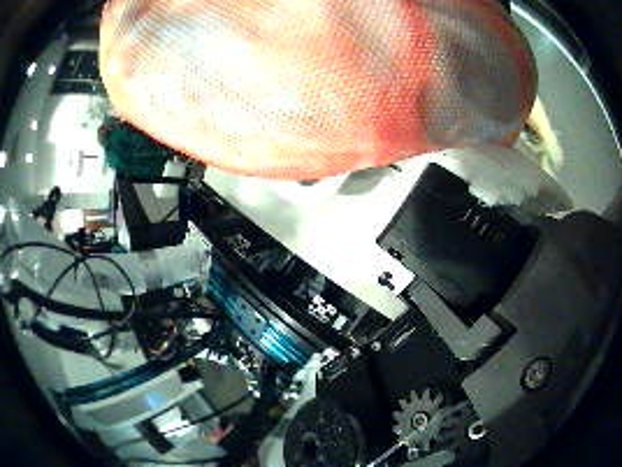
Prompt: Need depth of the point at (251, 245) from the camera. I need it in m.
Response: about 0.422 metres

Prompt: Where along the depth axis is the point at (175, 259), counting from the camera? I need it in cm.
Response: about 36.7 centimetres

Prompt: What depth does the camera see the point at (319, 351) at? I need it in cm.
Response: about 30.3 centimetres

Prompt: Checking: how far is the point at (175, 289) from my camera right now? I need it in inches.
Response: about 19.1 inches

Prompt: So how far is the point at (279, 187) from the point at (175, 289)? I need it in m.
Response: about 0.558 metres

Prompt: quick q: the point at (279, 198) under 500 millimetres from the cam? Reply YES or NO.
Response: YES

